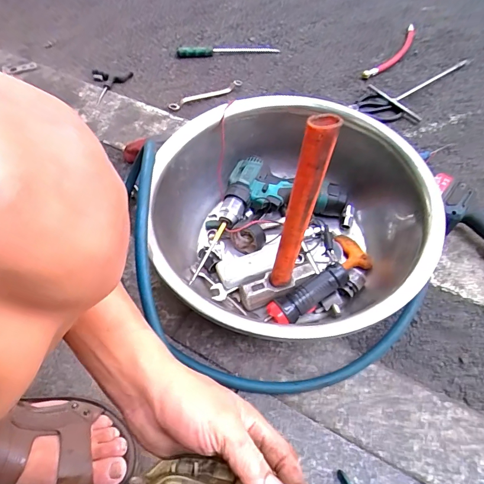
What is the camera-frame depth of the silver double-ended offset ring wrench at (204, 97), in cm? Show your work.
Opposite edges: (168, 108), (242, 83)
True size across the line of sight ≈ 18.5 cm
Size in pixels = √((242 - 168)² + (108 - 83)²) = 78 px
Focal length ≈ 380 px
Depth = focal length · true size / size in pixels = 380 · 18.5 / 78 = 90.1 cm
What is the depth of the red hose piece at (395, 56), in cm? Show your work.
Opposite edges: (414, 27), (363, 79)
True size across the line of sight ≈ 19.2 cm
Size in pixels = √((414 - 363)² + (79 - 27)²) = 73 px
Depth = focal length · true size / size in pixels = 380 · 19.2 / 73 = 99.9 cm
